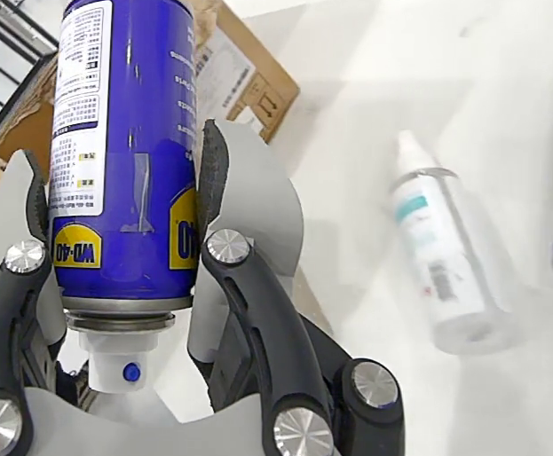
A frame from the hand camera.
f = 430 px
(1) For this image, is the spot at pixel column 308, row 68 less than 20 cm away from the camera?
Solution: No
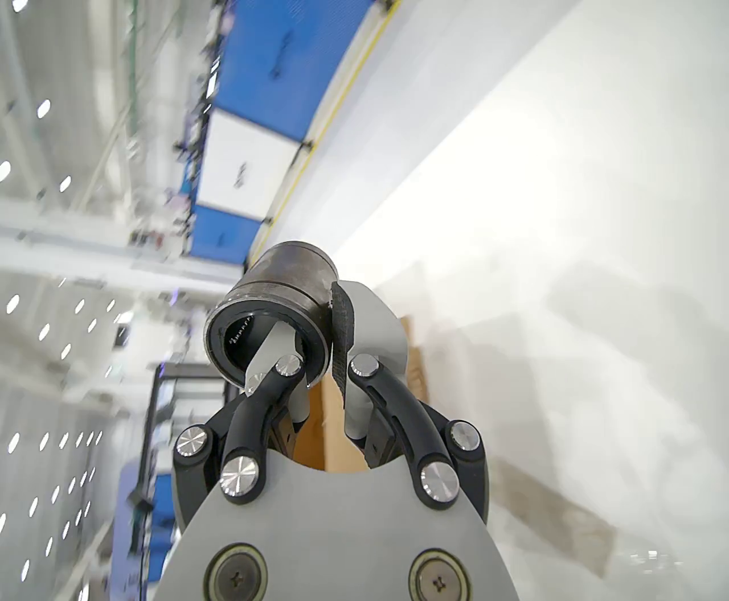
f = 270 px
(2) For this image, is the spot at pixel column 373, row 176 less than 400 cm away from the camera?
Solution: Yes
